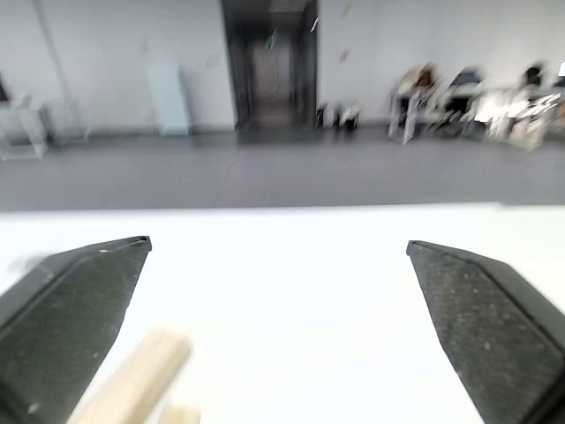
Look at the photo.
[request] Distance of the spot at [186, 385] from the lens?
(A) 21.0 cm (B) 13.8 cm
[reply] (A) 21.0 cm
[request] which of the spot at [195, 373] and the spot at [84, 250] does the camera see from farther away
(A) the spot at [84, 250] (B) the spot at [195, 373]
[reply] (B) the spot at [195, 373]
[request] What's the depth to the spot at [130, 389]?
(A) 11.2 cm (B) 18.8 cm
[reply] (B) 18.8 cm
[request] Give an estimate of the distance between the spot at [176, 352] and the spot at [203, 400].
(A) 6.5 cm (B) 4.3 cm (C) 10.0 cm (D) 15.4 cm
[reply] (B) 4.3 cm
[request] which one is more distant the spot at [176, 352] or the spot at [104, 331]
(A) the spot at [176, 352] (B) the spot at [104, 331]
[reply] (A) the spot at [176, 352]
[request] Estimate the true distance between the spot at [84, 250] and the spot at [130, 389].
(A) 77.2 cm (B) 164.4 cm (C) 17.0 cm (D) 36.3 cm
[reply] (C) 17.0 cm
